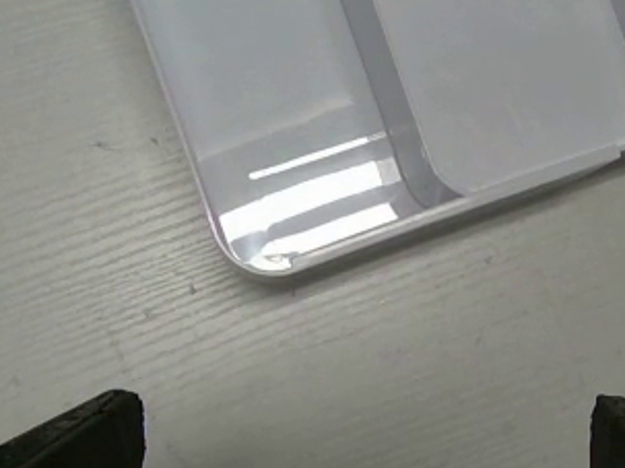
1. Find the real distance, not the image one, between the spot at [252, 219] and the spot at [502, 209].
Roughly 93 mm in a straight line.
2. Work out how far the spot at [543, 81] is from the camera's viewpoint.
Roughly 307 mm.
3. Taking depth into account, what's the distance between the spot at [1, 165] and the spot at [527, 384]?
The distance is about 203 mm.
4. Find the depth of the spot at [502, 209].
Around 303 mm.
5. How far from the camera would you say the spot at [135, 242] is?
It's about 293 mm away.
